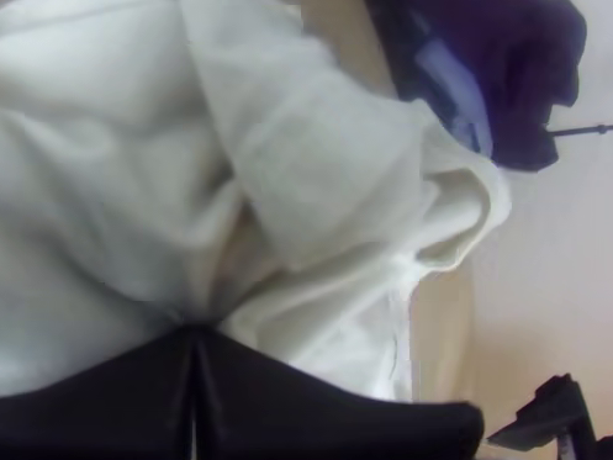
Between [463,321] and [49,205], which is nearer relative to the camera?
[49,205]

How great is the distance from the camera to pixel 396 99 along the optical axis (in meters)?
0.364

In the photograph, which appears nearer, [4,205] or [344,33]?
[4,205]

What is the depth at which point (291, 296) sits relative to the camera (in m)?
0.127

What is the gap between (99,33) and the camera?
0.119m

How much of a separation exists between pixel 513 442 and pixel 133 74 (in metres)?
0.264

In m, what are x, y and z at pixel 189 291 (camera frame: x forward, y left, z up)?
(0.111, 0.031, -0.017)

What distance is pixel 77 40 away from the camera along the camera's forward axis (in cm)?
11.3

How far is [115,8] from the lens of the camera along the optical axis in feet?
0.406

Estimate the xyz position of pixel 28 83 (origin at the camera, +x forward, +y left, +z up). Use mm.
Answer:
(100, 79, 45)

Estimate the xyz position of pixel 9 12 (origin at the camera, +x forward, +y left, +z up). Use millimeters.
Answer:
(95, 87, 69)

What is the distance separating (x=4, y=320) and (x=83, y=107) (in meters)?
0.068

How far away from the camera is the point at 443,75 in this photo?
0.339 meters

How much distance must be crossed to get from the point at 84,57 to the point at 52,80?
1.4cm

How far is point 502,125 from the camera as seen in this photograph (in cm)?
35.5

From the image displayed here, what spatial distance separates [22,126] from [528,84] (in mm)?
377

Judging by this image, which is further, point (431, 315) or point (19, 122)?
point (431, 315)

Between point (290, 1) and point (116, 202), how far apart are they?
183mm

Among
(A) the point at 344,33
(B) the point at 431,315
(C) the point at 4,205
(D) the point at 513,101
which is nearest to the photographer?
(C) the point at 4,205

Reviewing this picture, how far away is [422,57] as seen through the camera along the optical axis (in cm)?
33.5

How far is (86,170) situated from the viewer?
10.9 cm

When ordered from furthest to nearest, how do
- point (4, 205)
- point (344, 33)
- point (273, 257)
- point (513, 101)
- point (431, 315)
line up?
point (431, 315) → point (513, 101) → point (344, 33) → point (273, 257) → point (4, 205)
